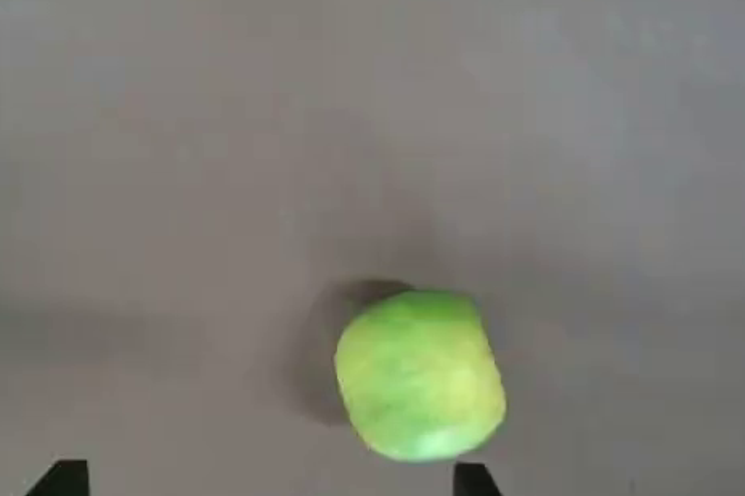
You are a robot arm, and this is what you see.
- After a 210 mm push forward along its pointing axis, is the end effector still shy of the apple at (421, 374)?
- No.
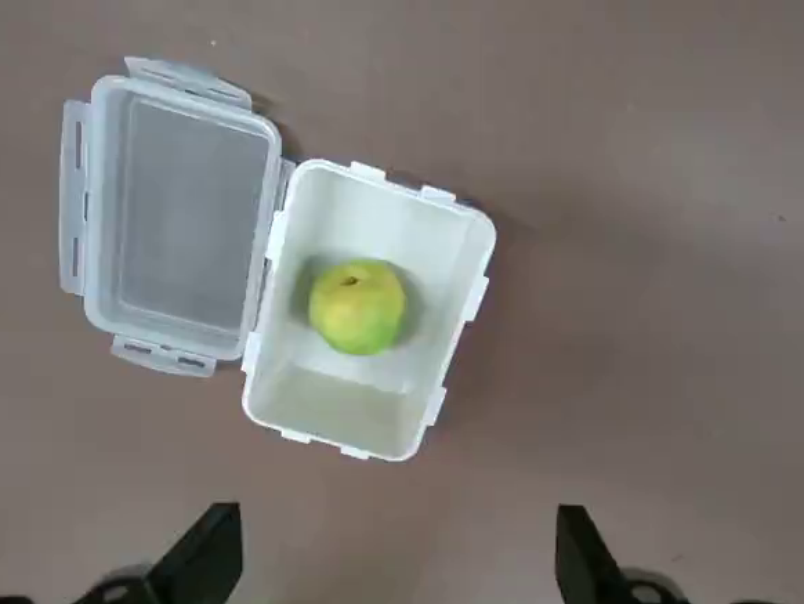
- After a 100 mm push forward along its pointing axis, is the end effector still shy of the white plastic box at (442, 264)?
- Yes.
